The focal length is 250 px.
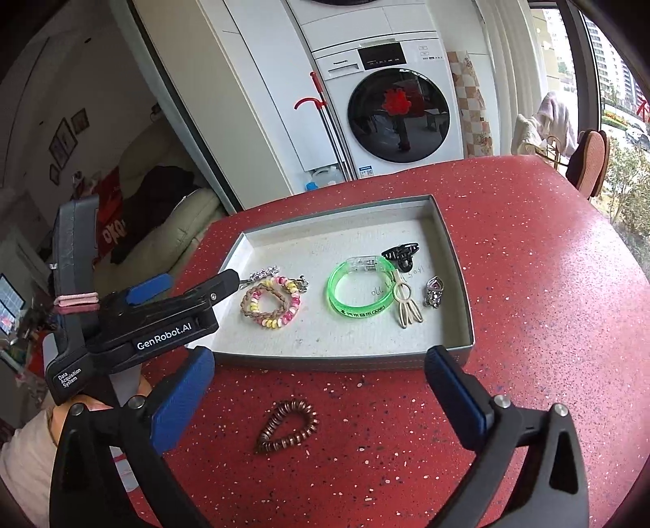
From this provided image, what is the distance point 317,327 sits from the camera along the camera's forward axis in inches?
9.97

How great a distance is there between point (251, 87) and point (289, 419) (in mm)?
1102

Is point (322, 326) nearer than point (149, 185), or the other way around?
point (322, 326)

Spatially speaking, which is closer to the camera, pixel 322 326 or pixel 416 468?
pixel 416 468

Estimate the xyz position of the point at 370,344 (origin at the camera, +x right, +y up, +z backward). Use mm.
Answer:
(48, -61, -219)

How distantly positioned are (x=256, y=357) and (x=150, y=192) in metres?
1.288

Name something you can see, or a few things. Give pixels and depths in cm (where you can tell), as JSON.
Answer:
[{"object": "cream clip", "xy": [407, 303], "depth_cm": 22.5}, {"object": "brown coil hair tie", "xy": [289, 425]}, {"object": "green bangle", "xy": [360, 292]}, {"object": "grey tray", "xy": [458, 275], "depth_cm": 19.9}, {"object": "silver charm", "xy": [434, 290], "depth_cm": 22.2}]

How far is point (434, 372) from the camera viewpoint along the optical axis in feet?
0.312

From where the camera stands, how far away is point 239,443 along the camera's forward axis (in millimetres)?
192

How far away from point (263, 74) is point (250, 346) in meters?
1.220

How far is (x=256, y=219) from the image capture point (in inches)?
19.15

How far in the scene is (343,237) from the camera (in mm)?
339

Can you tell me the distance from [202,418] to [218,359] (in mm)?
73

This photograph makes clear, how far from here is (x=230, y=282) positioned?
185 millimetres

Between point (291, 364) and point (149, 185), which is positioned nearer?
point (291, 364)

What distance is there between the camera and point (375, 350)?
0.700 ft

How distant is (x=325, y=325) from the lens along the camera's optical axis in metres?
0.251

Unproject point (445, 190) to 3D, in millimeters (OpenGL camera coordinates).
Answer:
(199, 137, -340)
